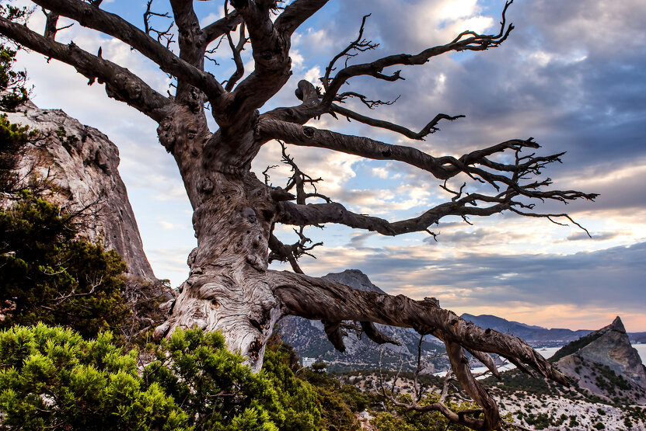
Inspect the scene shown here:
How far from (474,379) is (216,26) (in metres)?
7.62

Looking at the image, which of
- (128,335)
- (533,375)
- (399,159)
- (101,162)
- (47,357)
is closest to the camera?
(47,357)

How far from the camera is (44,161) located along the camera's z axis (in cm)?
1603

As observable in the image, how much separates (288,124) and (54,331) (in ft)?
13.8

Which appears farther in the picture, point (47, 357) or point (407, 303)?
point (407, 303)

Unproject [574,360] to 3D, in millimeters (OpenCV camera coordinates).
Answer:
(38404, 22134, 58625)

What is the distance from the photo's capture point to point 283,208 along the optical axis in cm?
672

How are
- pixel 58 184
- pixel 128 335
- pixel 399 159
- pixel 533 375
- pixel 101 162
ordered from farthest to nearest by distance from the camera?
1. pixel 101 162
2. pixel 58 184
3. pixel 128 335
4. pixel 399 159
5. pixel 533 375

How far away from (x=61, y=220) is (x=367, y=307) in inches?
243

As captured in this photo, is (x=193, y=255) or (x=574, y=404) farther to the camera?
(x=574, y=404)

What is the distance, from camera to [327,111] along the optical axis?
23.8ft

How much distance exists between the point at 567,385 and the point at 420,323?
1.81 meters

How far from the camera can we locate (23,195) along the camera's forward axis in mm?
7814

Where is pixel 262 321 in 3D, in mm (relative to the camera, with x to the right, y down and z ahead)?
(-694, 1232, 4657)

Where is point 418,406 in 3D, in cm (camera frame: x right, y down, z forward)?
(145, 289, 590)

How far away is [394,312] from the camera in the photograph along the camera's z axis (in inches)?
211

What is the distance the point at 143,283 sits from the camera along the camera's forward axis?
15.1 m

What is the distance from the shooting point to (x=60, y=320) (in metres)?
7.50

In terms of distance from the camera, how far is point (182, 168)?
6854mm

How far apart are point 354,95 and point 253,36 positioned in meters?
3.45

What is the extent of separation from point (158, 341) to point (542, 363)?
4427mm

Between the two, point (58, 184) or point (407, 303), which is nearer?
point (407, 303)

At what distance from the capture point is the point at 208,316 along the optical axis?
173 inches
